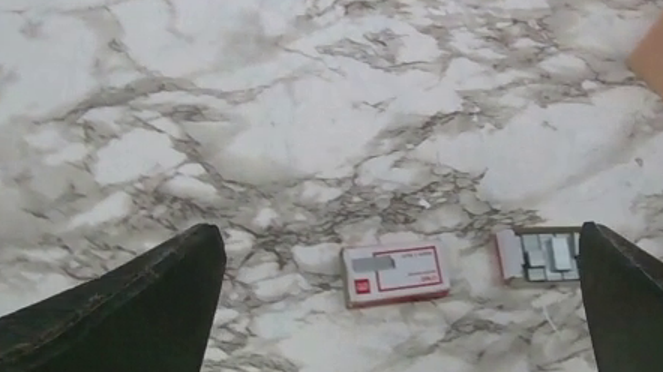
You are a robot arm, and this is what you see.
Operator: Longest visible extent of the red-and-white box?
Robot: 6.6 cm
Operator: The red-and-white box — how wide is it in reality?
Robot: 3.7 cm
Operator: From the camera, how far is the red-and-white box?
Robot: 42.5 cm
